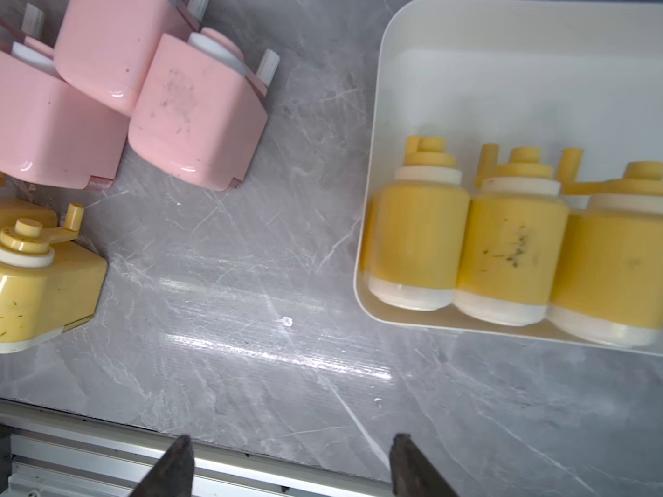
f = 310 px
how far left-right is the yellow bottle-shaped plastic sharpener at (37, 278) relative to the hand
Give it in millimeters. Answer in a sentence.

The lateral move that lines the hand up with the yellow bottle-shaped plastic sharpener at (37, 278) is 174 millimeters left.

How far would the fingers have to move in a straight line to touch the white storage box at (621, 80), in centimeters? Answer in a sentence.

Distance from the claw tips to the white storage box at (621, 80) is estimated at 30.0 centimeters.

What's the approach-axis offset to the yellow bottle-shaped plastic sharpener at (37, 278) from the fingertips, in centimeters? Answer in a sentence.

Along the tool axis, the yellow bottle-shaped plastic sharpener at (37, 278) sits beyond the tool tip by 12.3 centimeters.

